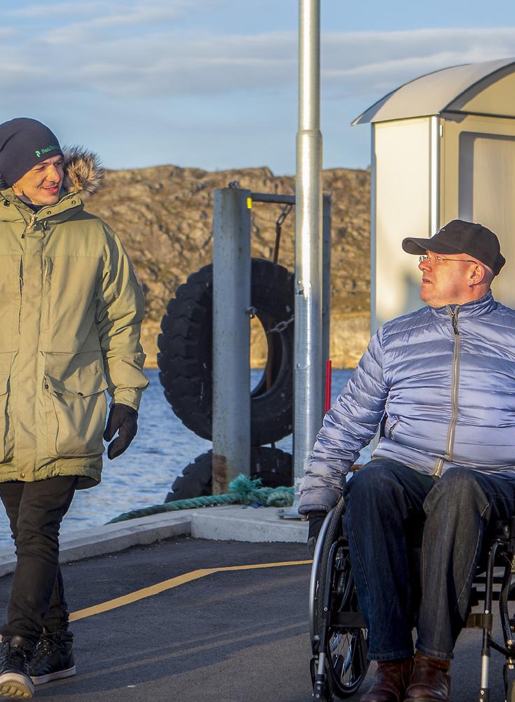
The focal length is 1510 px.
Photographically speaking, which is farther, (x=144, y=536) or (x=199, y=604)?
(x=144, y=536)

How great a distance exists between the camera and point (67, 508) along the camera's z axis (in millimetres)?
5328

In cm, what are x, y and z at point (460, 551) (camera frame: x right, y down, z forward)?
(62, 61, 457)

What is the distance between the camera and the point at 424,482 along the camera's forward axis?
16.0 feet

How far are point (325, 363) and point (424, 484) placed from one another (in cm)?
496

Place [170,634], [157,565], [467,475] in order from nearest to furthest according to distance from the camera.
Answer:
[467,475]
[170,634]
[157,565]

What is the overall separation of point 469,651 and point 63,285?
2142 mm

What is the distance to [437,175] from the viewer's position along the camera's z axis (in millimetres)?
8872

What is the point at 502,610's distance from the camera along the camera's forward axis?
476cm

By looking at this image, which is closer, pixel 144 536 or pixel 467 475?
pixel 467 475

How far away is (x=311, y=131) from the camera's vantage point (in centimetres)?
955

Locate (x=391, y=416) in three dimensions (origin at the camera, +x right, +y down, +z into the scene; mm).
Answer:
(458, 222, 5117)

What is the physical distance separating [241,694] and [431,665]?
2.55 ft

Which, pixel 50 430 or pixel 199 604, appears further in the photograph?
pixel 199 604

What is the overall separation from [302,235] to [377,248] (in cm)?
62

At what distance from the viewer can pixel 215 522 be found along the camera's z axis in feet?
30.3

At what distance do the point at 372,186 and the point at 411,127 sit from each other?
1.50ft

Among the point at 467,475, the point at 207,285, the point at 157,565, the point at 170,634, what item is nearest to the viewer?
the point at 467,475

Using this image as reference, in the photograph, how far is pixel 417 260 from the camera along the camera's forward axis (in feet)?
29.4

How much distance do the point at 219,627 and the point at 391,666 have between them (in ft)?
5.68

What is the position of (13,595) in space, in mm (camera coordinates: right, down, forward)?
(-832, 833, 5114)

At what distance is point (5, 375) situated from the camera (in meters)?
5.18

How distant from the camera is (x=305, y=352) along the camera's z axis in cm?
953
